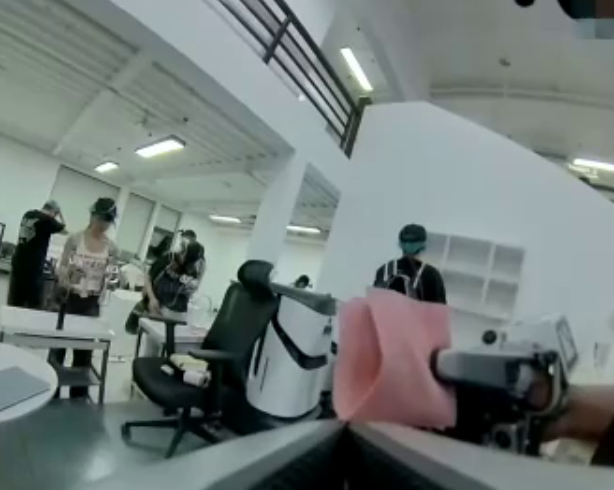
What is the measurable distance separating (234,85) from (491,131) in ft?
8.666

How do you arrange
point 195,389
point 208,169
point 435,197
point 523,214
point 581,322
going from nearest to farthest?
point 195,389
point 581,322
point 523,214
point 435,197
point 208,169

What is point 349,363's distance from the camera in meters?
0.171

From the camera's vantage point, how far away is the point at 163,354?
2.016 m

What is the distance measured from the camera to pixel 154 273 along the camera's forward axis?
2.570m

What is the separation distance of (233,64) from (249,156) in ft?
6.245

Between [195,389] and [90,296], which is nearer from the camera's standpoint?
[195,389]

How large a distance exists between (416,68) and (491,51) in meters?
1.474

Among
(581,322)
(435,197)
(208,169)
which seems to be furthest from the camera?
(208,169)

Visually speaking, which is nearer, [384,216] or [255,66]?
[255,66]

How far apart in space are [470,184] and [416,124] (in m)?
1.102

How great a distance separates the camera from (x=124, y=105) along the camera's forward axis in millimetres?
3115

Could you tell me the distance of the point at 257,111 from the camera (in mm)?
2383

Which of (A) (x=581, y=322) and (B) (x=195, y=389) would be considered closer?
(B) (x=195, y=389)

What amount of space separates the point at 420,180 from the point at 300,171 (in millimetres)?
1317

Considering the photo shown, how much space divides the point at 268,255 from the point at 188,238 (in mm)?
814

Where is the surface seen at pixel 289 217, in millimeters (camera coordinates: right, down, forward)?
(-185, -284, 2939)

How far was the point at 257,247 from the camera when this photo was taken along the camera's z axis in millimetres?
2843

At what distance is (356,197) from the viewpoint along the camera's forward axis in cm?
339.3

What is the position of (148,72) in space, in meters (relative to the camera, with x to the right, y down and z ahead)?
(-1.547, -1.694, 2.417)

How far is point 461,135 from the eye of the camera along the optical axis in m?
2.849

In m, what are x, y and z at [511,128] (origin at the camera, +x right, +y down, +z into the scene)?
(4.851, -3.006, 5.631)

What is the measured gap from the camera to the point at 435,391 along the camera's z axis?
0.173 meters
